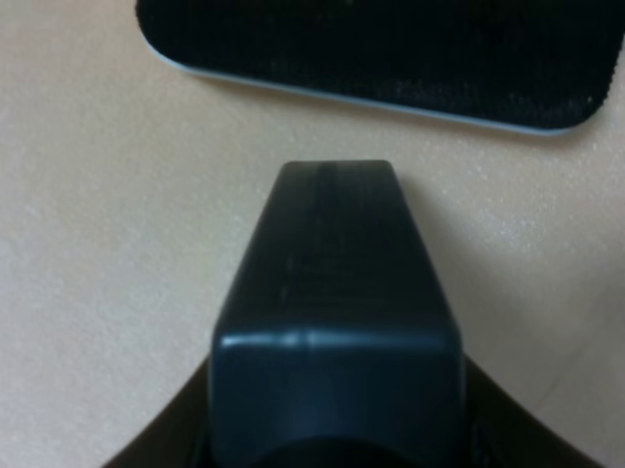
[request] Which of these two is further from the camera: the flat block at (382, 58), the spot at pixel (609, 309)?
[reply] the spot at pixel (609, 309)
[request] between the spot at pixel (145, 300) and the spot at pixel (302, 344) which is further from camera
[reply] the spot at pixel (145, 300)
[request] The spot at pixel (341, 207) — depth? Measure in inches.
[reply] about 4.9 inches
[request] What's the range from the camera to the spot at pixel (401, 79)? Measure in inches.
[reply] about 6.3 inches
[request] Which is the closer of the two, the spot at pixel (537, 377) or the spot at pixel (196, 382)?
[reply] the spot at pixel (196, 382)
[request] Give the 3D distance separating the spot at pixel (145, 300) and the flat block at (382, 58). Measure in inches.
[reply] about 4.4 inches
